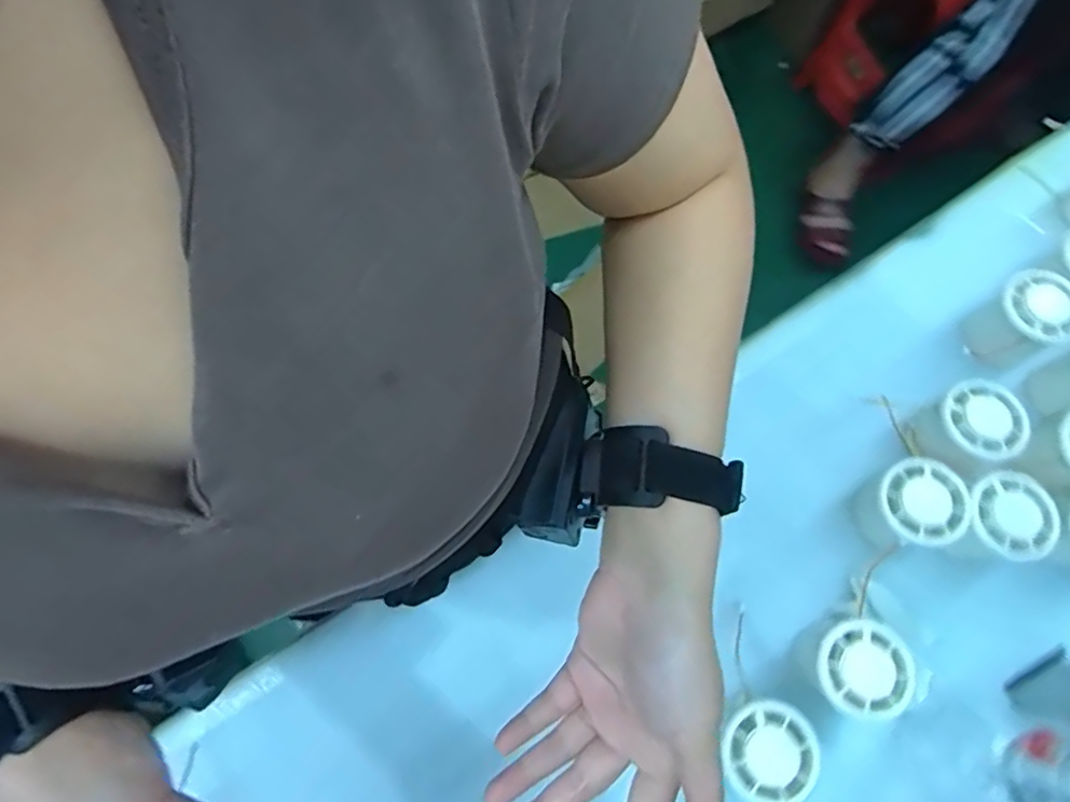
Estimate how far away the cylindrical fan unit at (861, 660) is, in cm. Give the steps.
Endpoints: (795, 664), (916, 664)
True size ≈ 7.7 cm
Size in pixels = 916 − 795 = 121 px
Focal length ≈ 620 px
Depth = focal length × true size ÷ size in pixels = 620 × 7.7 ÷ 121 = 39.5 cm
